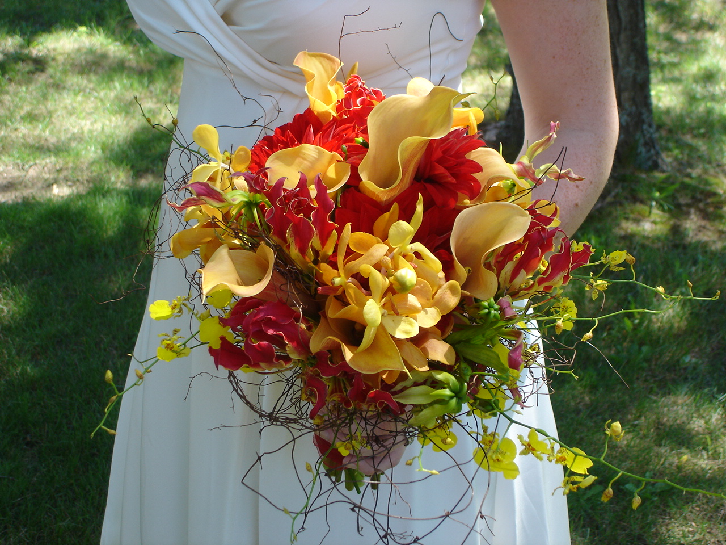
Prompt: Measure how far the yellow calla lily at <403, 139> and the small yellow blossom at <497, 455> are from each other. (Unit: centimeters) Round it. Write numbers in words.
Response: twenty-four centimetres

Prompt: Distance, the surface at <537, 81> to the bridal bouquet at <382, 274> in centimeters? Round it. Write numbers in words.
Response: thirty-eight centimetres

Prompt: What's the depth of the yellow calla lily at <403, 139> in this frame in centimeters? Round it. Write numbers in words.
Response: sixty-four centimetres

